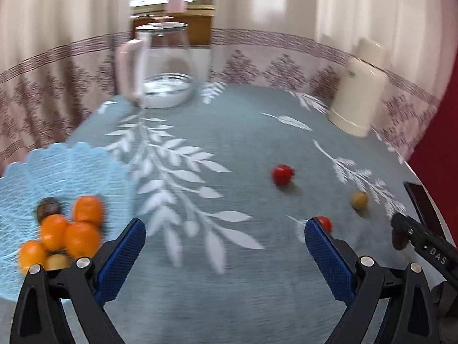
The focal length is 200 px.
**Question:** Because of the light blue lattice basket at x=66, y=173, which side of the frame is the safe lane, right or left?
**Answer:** right

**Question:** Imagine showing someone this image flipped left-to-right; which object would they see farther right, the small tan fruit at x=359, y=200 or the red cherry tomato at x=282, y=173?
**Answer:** the red cherry tomato

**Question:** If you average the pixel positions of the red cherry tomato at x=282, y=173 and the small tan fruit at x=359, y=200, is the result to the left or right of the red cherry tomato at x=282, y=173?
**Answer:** right

